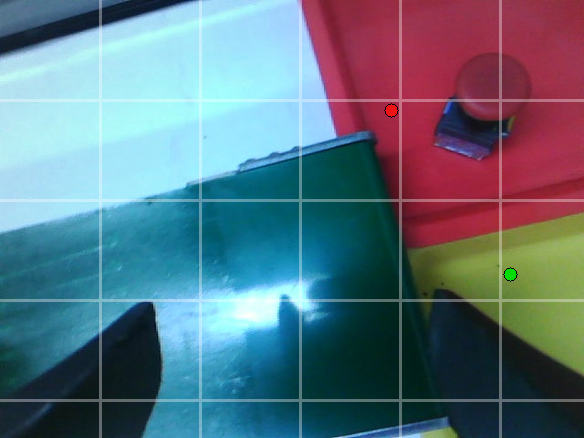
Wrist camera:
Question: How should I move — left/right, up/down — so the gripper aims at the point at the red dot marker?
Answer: 7.0 centimeters to the right / 2.2 centimeters up

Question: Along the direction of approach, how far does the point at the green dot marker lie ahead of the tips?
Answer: 16.7 centimeters

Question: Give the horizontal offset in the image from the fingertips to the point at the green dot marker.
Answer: 14.2 centimeters to the right

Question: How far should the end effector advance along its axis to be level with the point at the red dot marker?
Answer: 23.5 centimeters

